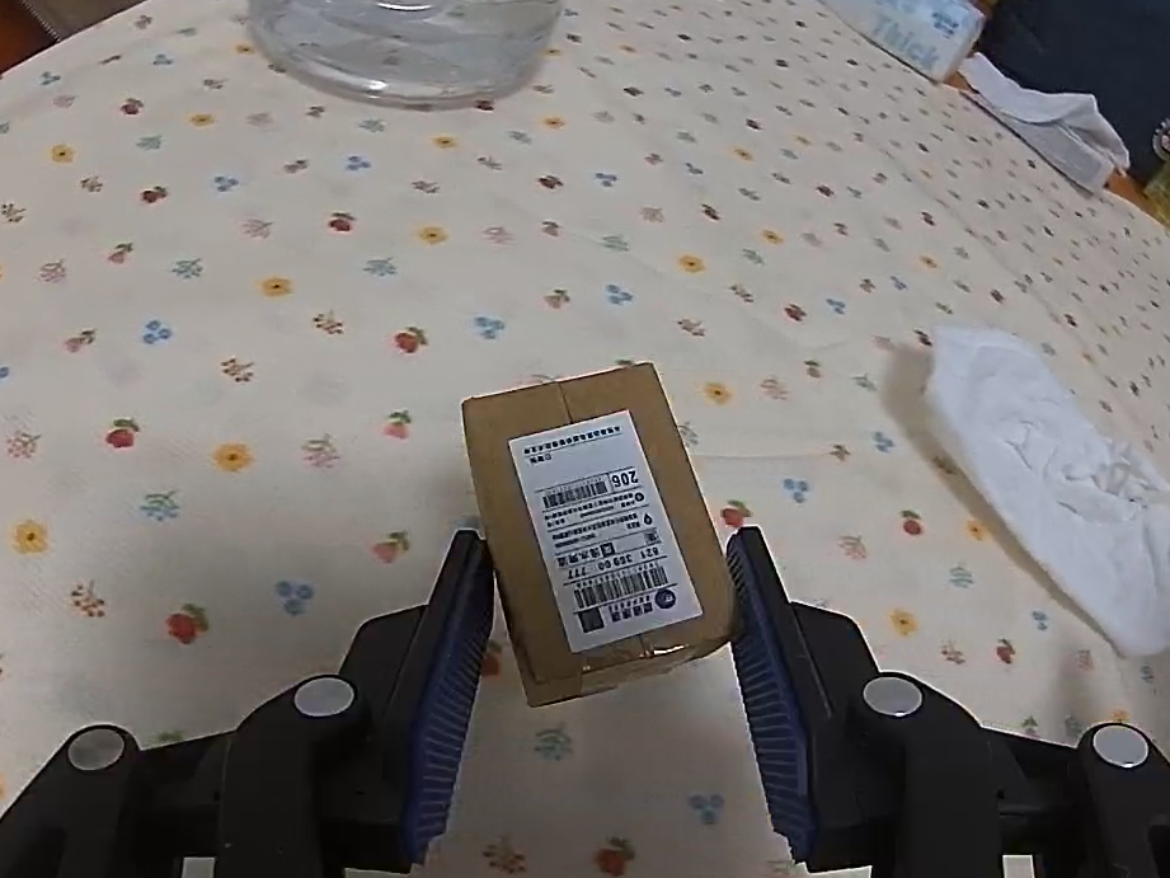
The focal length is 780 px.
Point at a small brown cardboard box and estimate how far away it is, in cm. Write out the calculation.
Position in the image: (598, 527)
Opposite edges: (560, 380), (638, 679)
Span in the image = sqrt((638 - 560)^2 + (679 - 380)^2) = 309 px
Actual span: about 4.6 cm
Distance from the camera = focal length * actual span / span in the image = 780 * 4.6 / 309 = 11.6 cm
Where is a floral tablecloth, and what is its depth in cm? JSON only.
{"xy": [97, 356], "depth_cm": 15.1}
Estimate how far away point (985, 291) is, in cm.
30.5
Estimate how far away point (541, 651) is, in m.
0.102
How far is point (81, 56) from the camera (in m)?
0.213
